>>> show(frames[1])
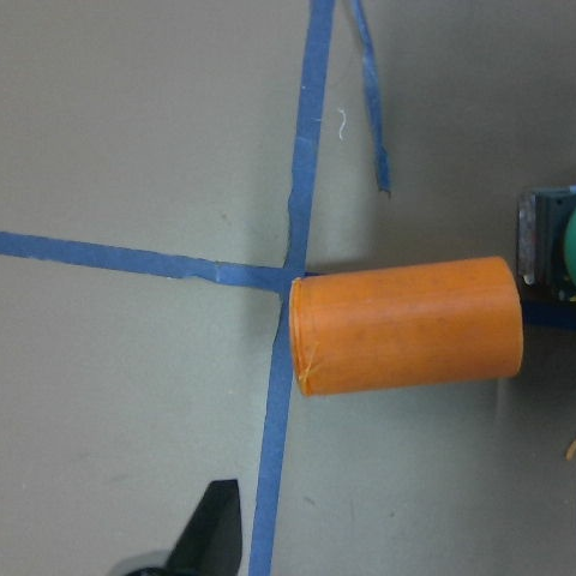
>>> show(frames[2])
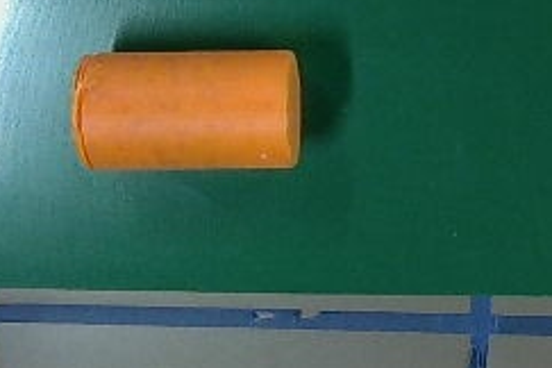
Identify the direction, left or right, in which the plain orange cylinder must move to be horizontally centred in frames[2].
right
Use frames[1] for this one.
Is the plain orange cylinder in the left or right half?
right
